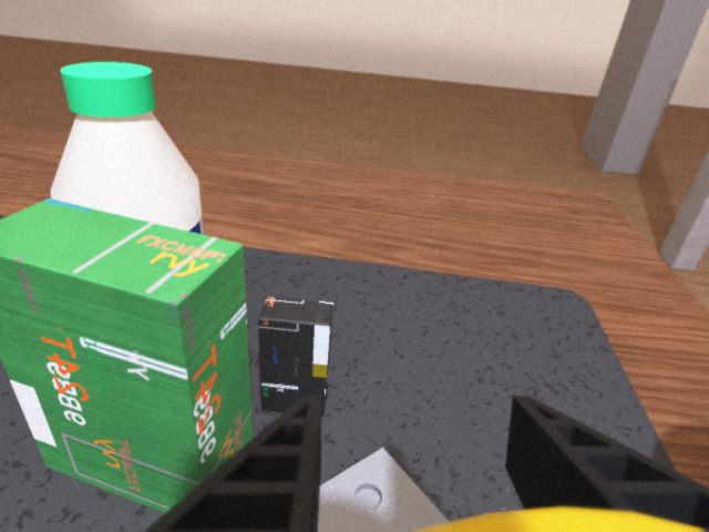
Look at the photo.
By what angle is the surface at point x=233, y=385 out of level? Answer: 90 deg.
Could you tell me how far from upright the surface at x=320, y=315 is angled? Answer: 90 deg.
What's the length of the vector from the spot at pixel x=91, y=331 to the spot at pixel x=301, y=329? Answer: 83 millimetres.
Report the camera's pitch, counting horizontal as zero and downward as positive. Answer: 32 deg.
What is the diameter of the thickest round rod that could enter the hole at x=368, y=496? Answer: 11 millimetres.
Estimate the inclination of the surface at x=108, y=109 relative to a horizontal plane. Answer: 90 deg.
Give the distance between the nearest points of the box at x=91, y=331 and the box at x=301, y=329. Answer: 24 millimetres.
